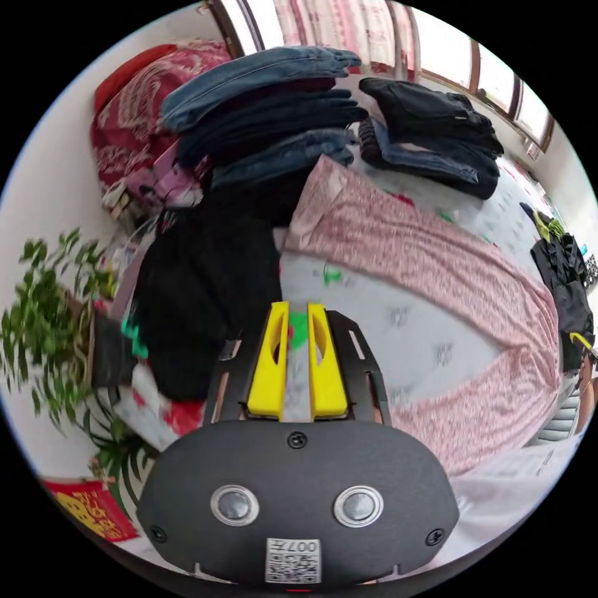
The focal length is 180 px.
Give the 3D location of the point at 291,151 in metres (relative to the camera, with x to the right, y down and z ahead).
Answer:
(-0.021, -0.288, 0.258)

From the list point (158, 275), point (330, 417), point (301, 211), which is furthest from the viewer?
point (301, 211)

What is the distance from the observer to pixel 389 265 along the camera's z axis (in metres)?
0.310

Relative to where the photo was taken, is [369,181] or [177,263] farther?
[369,181]

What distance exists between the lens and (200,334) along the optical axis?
0.660ft

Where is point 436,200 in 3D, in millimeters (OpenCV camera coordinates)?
(374, -287, 347)

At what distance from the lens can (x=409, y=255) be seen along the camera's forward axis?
0.311 meters

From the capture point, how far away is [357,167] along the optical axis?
0.411m

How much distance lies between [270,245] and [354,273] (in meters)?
0.159

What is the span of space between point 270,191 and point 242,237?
140 mm

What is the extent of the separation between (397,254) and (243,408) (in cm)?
36.1

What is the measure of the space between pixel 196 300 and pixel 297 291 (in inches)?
6.74

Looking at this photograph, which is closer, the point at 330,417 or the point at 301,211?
the point at 330,417

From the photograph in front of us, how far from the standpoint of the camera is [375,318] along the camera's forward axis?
0.285m

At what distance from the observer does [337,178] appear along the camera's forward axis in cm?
28.6

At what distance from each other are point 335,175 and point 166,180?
1.821ft

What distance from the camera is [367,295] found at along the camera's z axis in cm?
29.9

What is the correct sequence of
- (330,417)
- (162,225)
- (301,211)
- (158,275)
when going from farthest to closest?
(301,211)
(162,225)
(158,275)
(330,417)

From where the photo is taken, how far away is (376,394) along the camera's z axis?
0.066 metres

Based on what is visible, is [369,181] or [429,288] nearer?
[429,288]

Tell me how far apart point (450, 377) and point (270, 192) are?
1.618ft

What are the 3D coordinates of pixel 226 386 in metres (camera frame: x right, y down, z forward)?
(-0.032, 0.035, 0.066)

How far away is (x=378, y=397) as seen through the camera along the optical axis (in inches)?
2.52
